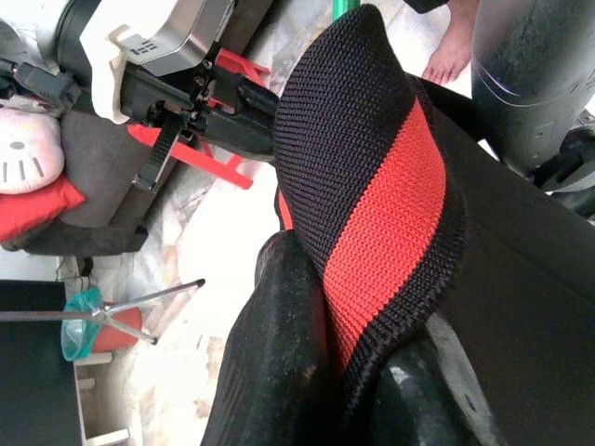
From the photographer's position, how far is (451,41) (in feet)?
3.041

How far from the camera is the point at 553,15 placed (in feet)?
0.734

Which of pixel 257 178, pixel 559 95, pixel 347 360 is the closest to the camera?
pixel 347 360

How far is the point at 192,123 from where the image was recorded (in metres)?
0.231

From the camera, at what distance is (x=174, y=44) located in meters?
0.158

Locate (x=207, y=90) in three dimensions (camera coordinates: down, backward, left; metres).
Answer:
(-0.078, -0.223, 0.056)

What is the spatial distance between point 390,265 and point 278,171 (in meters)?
0.032

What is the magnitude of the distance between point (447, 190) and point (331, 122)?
2.3cm

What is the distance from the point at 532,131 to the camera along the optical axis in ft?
1.107

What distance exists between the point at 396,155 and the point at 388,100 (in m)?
0.010

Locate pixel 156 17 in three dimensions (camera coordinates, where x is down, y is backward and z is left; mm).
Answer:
(-83, -151, 59)

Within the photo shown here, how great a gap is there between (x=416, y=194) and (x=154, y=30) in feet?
0.474

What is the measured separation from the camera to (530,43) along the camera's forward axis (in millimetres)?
249

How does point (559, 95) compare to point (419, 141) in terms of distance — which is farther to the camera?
point (559, 95)

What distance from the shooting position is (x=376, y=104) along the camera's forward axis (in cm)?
6.3

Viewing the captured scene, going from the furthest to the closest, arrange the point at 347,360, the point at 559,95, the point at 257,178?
the point at 257,178, the point at 559,95, the point at 347,360

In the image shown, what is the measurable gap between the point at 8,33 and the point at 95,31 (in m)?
0.071

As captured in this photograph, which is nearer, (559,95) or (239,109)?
(239,109)

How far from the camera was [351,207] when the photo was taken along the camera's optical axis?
6.2 centimetres

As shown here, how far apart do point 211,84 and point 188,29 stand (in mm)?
68

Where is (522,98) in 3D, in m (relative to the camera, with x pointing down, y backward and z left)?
(-0.097, -0.292, -0.175)

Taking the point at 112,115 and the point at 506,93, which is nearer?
the point at 112,115

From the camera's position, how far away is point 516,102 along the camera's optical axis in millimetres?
300
